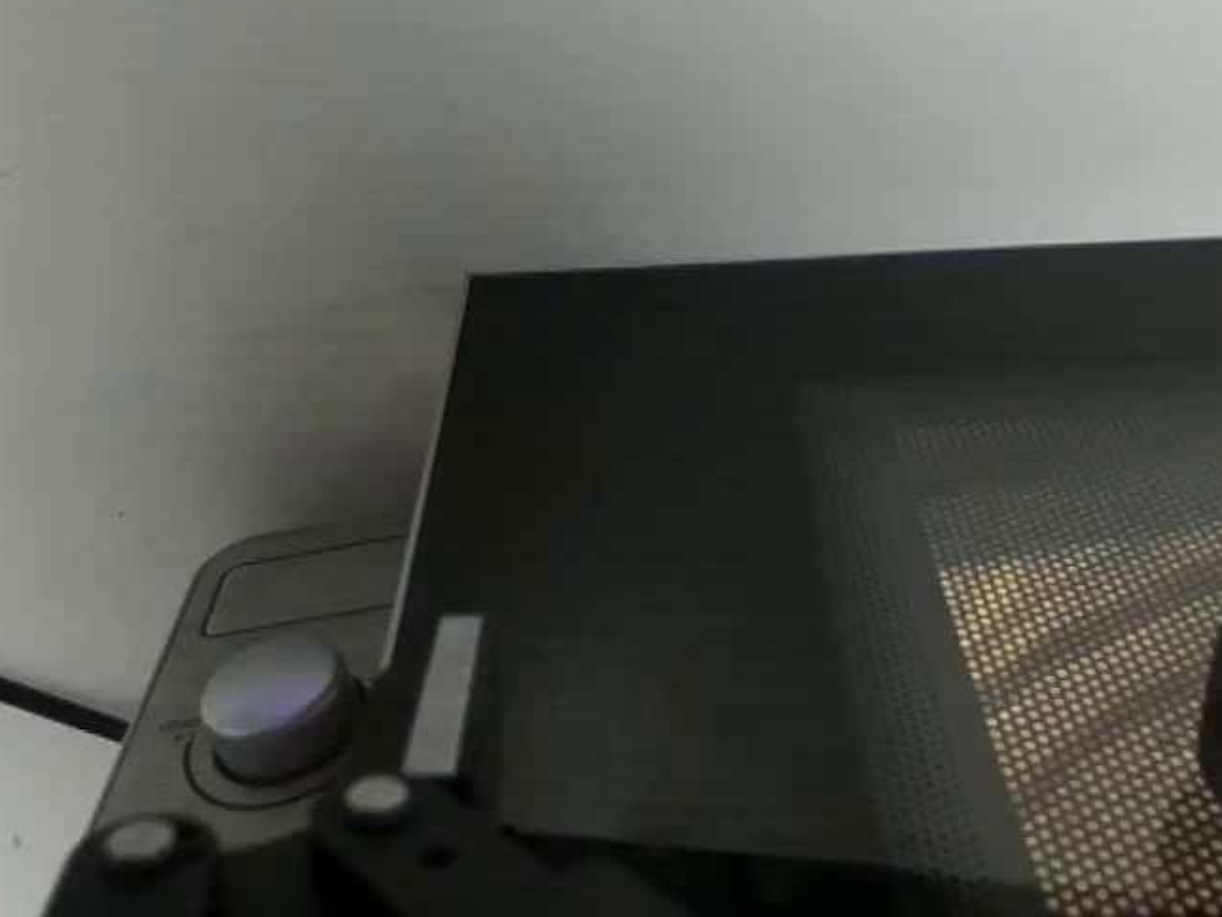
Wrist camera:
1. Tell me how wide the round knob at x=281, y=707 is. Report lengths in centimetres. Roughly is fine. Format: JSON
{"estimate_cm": 3}
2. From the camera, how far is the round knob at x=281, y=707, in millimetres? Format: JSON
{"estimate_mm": 258}
